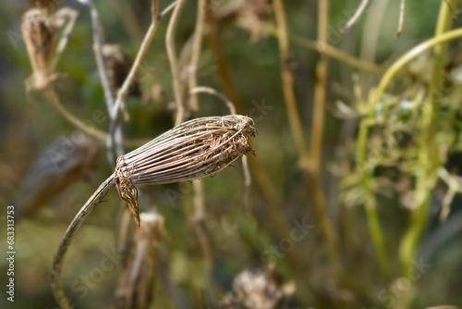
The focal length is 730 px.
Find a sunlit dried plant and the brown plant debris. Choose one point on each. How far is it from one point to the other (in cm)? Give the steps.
Sunlit dried plant: at (45, 42), depth ≈ 32.8 cm
Brown plant debris: at (184, 154), depth ≈ 26.7 cm
Offset across the image ≈ 8.2 cm
Depth offset = 32.8 - 26.7 = 6.1 cm
Distance = sqrt(offset across the image^2 + depth offset^2) = sqrt(8.2^2 + 6.1^2) = 10.2 cm
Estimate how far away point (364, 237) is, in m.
0.47
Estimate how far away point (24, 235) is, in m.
0.47
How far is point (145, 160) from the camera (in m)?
0.27
